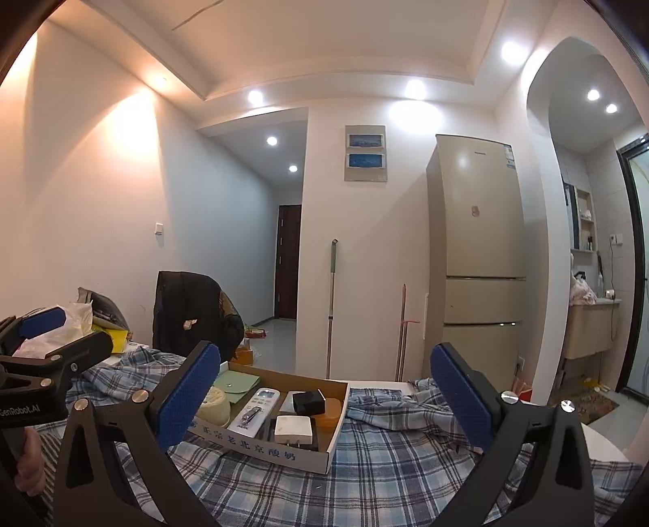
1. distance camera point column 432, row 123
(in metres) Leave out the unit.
1.649
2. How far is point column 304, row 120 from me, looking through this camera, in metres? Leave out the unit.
2.106
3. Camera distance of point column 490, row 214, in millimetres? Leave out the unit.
1110
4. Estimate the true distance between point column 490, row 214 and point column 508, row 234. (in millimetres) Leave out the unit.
155
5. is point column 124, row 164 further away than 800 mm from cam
Yes
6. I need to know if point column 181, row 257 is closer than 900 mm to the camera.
No
